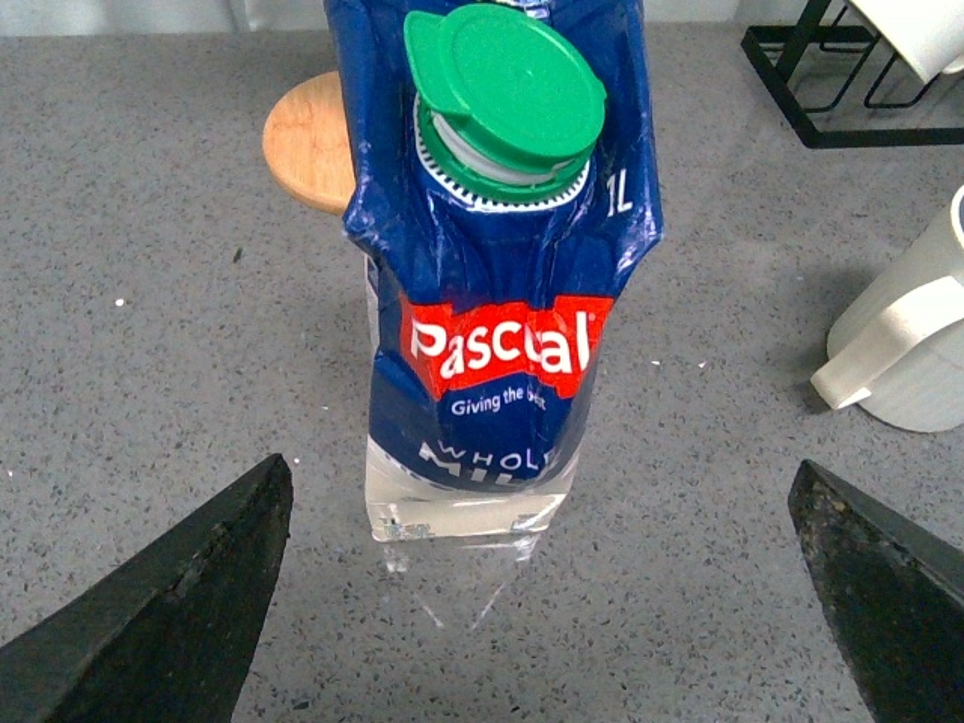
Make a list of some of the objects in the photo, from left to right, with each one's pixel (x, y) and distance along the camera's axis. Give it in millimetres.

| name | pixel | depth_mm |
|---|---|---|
| blue milk carton | [505, 199] | 99 |
| black wire rack | [774, 51] | 469 |
| white cup | [896, 353] | 237 |

